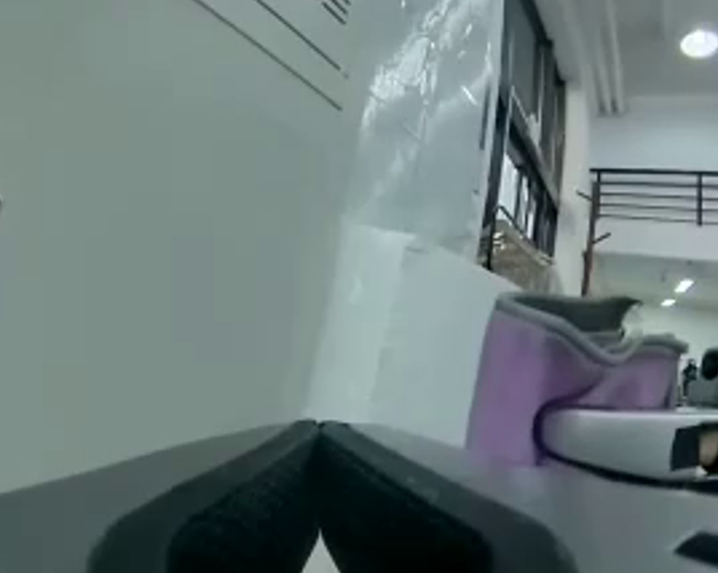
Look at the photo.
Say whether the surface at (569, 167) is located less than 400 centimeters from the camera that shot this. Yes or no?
No.
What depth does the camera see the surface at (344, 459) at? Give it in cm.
About 10.0 centimeters.
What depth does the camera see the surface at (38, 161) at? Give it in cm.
About 14.8 centimeters.
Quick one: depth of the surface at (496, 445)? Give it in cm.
About 18.3 centimeters.
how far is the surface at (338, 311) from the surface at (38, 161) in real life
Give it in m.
About 0.247 meters.
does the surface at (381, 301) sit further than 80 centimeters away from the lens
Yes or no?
No.
